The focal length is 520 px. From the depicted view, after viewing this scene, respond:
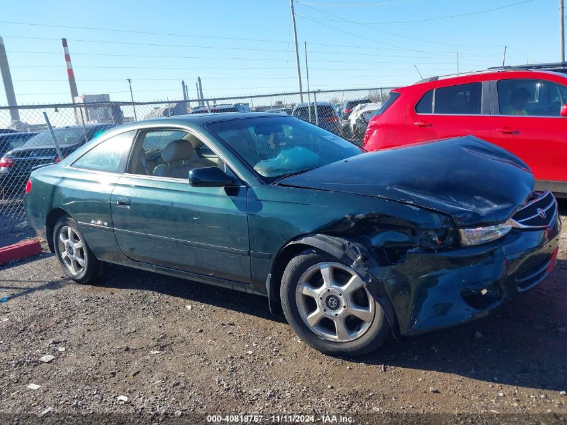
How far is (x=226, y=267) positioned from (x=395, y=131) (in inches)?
151

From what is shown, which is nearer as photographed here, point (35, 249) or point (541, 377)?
point (541, 377)

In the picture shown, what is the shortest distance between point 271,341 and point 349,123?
13.9 m

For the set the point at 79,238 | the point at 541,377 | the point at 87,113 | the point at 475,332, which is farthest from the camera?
the point at 87,113

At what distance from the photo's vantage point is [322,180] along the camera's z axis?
349 centimetres

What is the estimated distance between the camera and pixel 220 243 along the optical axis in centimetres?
380

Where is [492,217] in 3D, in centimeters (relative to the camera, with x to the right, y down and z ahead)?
(122, 3, 302)

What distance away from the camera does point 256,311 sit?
421 cm

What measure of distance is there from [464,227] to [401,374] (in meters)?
0.95

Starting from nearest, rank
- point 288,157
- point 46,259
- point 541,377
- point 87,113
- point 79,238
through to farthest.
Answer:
point 541,377 < point 288,157 < point 79,238 < point 46,259 < point 87,113

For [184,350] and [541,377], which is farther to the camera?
[184,350]

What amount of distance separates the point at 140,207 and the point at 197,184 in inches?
32.7

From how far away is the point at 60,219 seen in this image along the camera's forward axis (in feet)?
17.2

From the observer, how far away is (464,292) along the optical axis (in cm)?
294

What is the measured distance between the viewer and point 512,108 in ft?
20.0

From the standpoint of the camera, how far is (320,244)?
10.5 ft

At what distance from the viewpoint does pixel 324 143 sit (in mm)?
4594

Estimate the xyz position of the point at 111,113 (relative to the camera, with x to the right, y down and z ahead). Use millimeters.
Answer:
(-4337, -2486, 13011)

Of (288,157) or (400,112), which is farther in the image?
(400,112)

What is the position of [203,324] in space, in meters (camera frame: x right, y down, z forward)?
(-0.62, 0.88, 4.05)

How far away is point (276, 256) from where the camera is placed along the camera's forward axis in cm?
349

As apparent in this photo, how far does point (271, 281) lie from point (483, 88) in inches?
166

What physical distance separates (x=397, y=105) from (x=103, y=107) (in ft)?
25.0
